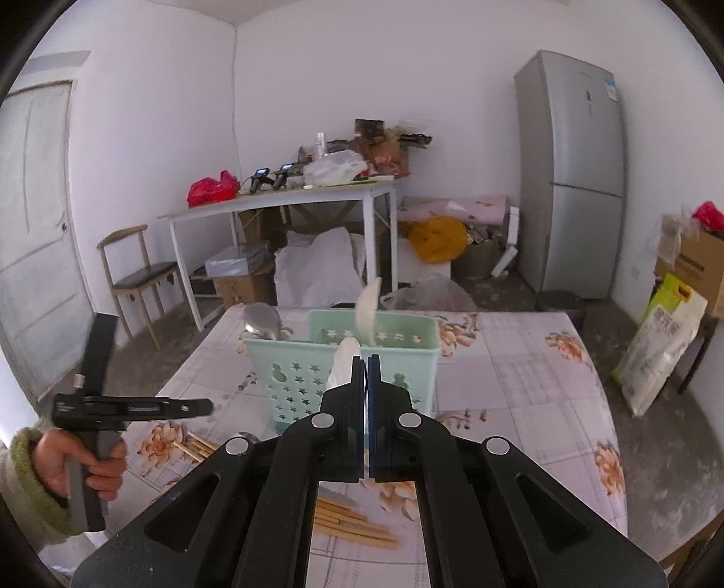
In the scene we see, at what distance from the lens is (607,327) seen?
1189 millimetres

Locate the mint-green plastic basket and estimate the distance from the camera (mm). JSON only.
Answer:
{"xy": [304, 371], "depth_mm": 247}

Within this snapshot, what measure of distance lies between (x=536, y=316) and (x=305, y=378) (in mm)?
501

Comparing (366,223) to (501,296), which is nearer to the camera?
(366,223)

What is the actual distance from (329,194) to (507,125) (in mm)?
1665

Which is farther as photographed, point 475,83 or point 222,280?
point 475,83

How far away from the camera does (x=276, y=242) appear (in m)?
1.830

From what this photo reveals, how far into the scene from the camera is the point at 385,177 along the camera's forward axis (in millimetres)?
1192

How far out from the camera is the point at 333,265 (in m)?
1.588

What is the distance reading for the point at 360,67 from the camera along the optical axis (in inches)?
66.07

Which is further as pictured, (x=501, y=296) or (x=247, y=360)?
(x=501, y=296)

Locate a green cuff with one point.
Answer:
(51,510)

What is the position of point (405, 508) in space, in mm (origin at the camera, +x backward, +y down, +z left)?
(-210, 204, -35)

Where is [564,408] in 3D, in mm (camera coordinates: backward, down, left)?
(-291, 153, -267)

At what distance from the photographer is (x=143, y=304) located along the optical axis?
1152 mm

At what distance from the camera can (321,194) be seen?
0.941m

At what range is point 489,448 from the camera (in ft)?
0.204

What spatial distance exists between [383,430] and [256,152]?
8.974ft

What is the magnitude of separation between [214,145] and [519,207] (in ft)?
8.712
